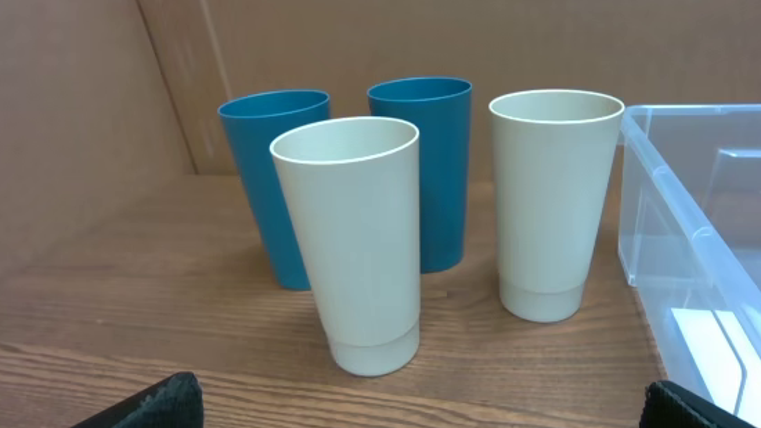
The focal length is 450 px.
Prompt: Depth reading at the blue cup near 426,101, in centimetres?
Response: about 34.6 cm

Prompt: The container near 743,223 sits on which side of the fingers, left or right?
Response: right

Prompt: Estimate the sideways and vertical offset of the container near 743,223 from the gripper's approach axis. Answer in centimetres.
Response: right by 28.2 cm, down by 9.1 cm

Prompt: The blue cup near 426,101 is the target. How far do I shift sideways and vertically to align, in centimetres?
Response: right by 0.0 cm, up by 1.3 cm

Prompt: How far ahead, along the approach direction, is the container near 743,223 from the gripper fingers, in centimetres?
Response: about 29.1 cm

